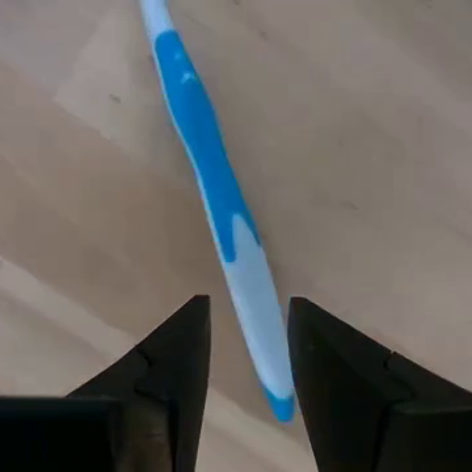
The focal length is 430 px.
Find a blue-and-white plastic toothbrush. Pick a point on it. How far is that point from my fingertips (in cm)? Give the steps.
Where the fingertips would meet: pixel (247, 314), depth ≈ 11.0 cm
Blue-and-white plastic toothbrush: pixel (218, 197), depth ≈ 11.4 cm
Ahead = object depth − fingertip depth = 11.4 − 11.0 = 0.4 cm
Right of the fingertips ≈ -0.8 cm
Down from the fingertips ≈ -3.1 cm
Total distance = √(ahead² + right² + down²) = √(0.4² + (-0.8)² + (-3.1)²) = 3.2 cm
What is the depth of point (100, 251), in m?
0.125
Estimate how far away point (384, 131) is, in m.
0.116
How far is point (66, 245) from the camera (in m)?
0.125
